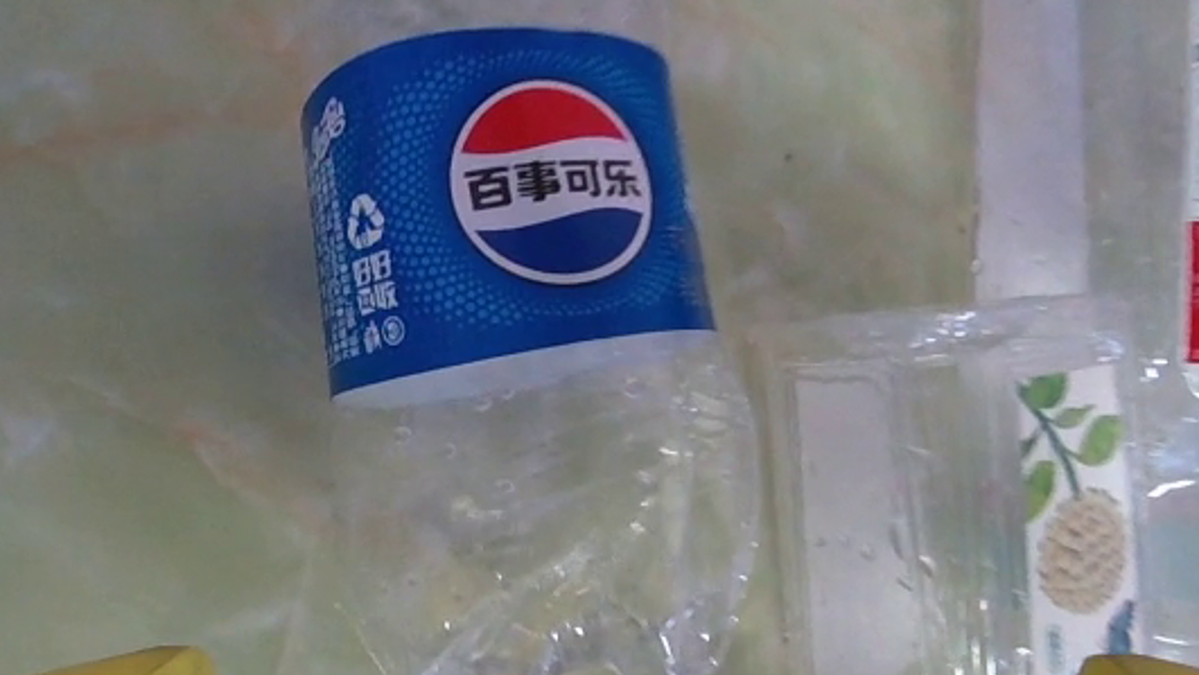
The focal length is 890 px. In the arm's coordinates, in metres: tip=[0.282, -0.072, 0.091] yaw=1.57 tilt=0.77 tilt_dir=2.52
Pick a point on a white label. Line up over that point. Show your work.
White label: pixel (1071, 423)
Going straight down, the gripper lands at: (565, 610)
Offset right in the picture ≈ 0.091 m
Offset up in the picture ≈ 0.025 m
Picture right, in the arm's axes = (cos(yaw), sin(yaw)) = (cos(1.57), sin(1.57)) = (0.001, 1.000)
Picture up, in the arm's axes = (-sin(yaw), cos(yaw)) = (-1.000, 0.001)
Move = offset right × picture right + offset up × picture up = 0.091 × (0.001, 1.000) + 0.025 × (-1.000, 0.001) = (-0.025, 0.091) m
New position = tip + move = (0.282, -0.072) + (-0.025, 0.091) = (0.257, 0.019) m
Length of the move = √((-0.025)² + 0.091²) = 0.094 m
Lined up to begin with (within 0.02 m)? 0.094 ≥ 0.02, so no
